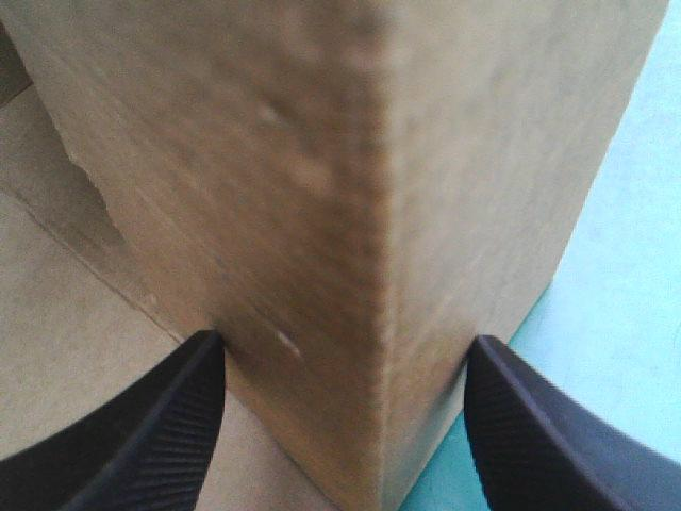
depth to point 590,143: 11.3 cm
point 170,203 depth (from camera): 9.6 cm
camera depth of point 541,205: 10.5 cm
farther object (point 591,155 | point 479,155): point 591,155
depth reading for point 471,440: 11.5 cm
point 511,275 distance from lens: 11.6 cm
measured distance point 590,143 to point 471,440: 6.9 cm
spatial distance point 591,155 to point 479,155: 6.8 cm
